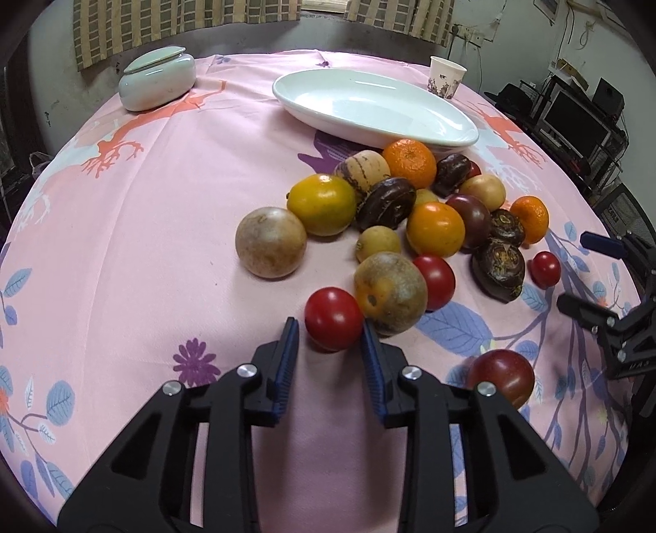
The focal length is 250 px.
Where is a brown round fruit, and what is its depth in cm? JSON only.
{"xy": [269, 238], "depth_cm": 12.5}
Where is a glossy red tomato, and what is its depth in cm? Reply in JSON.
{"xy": [333, 315], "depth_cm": 10.6}
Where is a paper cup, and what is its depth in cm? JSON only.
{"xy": [445, 76], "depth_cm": 33.1}
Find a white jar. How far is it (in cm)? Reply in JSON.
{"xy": [160, 74], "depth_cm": 23.0}
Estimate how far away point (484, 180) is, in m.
0.17
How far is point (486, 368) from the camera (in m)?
0.10
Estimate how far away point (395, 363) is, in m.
0.08
